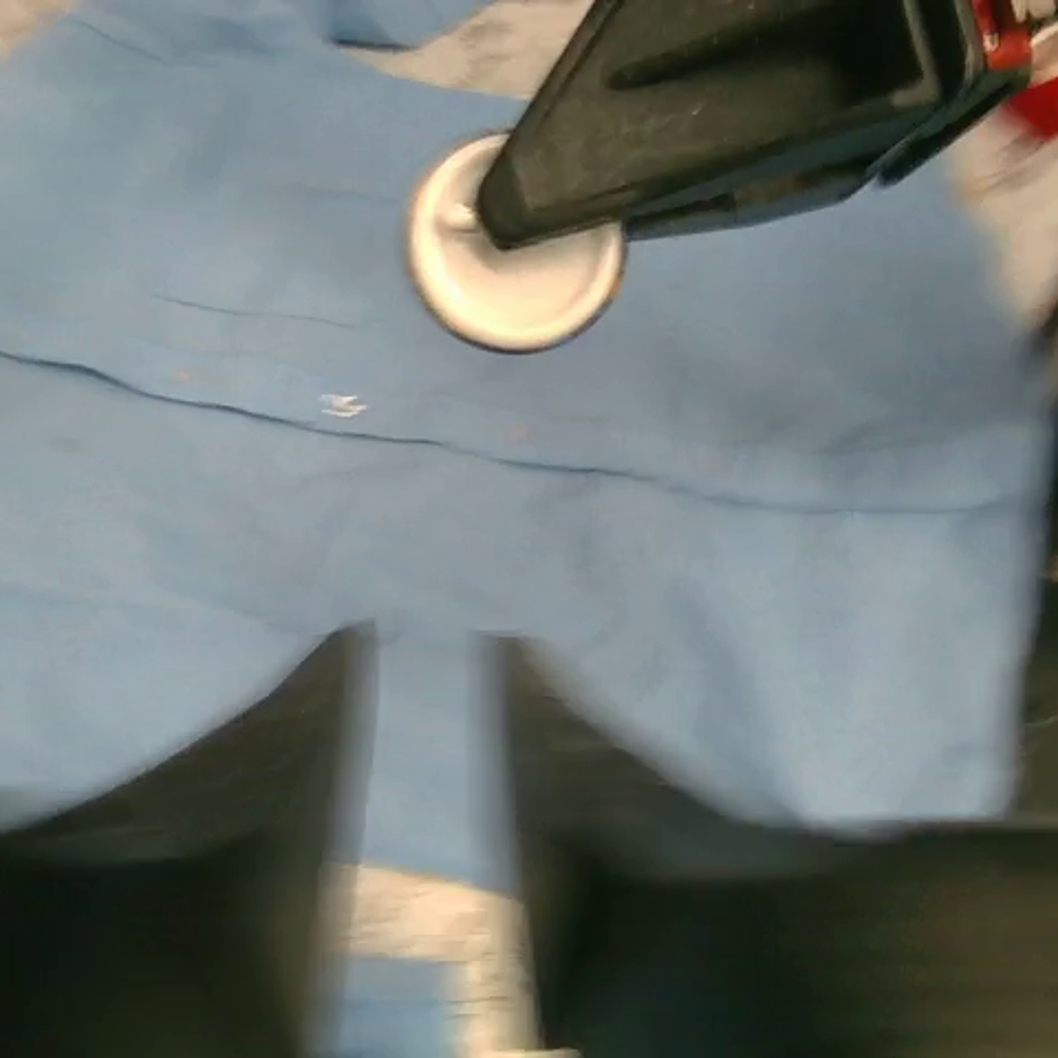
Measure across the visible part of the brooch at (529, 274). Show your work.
Real span ≈ 4.3 cm
Opposite edges: (417, 186), (590, 322)
Span in pixels = √((590 - 417)² + (322 - 186)²) = 220 px
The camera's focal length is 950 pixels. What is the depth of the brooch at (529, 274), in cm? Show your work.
Depth = focal length × real span / span in pixels = 950 × 4.3 / 220 = 18.6 cm
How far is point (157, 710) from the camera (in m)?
0.127
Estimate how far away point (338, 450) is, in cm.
46.5
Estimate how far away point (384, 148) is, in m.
0.548
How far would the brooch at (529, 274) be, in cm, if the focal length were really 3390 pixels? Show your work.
Depth = focal length × real span / span in pixels = 3390 × 4.3 / 220 = 66.3 cm
